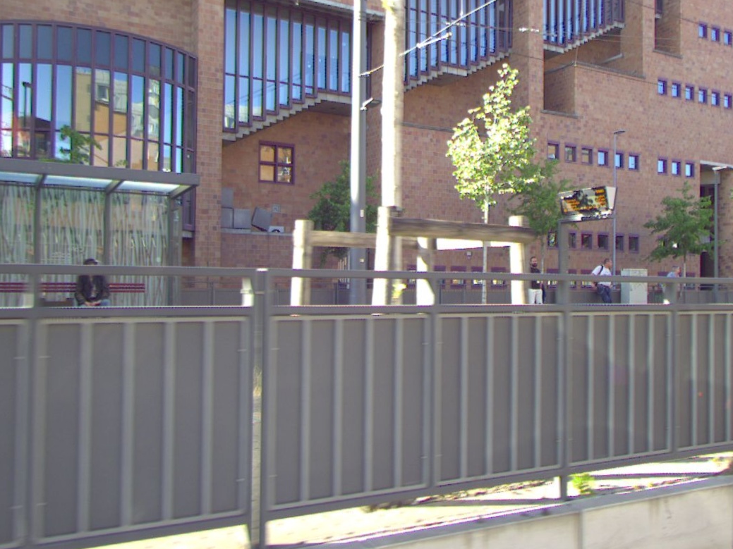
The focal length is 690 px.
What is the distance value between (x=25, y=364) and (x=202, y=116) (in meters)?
18.7

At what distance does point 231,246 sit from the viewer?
2874 cm

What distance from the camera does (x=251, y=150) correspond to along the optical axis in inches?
1256

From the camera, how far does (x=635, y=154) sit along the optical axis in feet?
128

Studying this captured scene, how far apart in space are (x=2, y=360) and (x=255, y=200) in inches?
877

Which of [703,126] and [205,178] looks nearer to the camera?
[205,178]

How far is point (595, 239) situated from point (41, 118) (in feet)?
101

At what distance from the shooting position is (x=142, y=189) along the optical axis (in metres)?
13.6

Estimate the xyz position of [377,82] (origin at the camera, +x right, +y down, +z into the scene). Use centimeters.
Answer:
(6, -95, 354)

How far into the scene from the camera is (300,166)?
33079 millimetres

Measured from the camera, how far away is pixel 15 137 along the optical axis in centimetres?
2748

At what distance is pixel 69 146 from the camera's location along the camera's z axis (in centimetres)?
2167

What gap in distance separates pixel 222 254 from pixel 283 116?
788cm

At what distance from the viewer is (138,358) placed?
10.8 m

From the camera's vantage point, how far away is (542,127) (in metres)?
35.7

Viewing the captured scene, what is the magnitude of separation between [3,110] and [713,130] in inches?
1522

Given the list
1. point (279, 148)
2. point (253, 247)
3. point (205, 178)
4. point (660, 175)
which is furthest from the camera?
point (660, 175)

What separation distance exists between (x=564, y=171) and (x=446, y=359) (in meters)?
35.5

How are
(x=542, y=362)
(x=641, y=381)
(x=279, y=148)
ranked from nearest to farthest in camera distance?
(x=542, y=362)
(x=641, y=381)
(x=279, y=148)

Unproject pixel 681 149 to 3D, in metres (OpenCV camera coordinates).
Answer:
(18.64, -7.17, 40.96)

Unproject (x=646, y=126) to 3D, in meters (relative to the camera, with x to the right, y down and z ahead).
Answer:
(16.02, -8.15, 39.48)

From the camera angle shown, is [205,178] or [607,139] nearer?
[205,178]

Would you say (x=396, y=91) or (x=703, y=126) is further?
(x=703, y=126)
